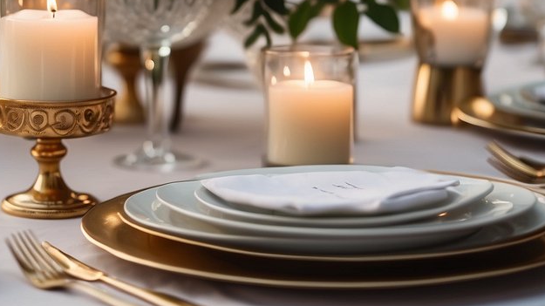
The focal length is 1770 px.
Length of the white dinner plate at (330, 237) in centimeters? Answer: 25.3cm
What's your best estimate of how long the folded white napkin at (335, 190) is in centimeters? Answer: 16.7cm
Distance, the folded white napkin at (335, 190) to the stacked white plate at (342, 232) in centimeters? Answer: 8.0cm
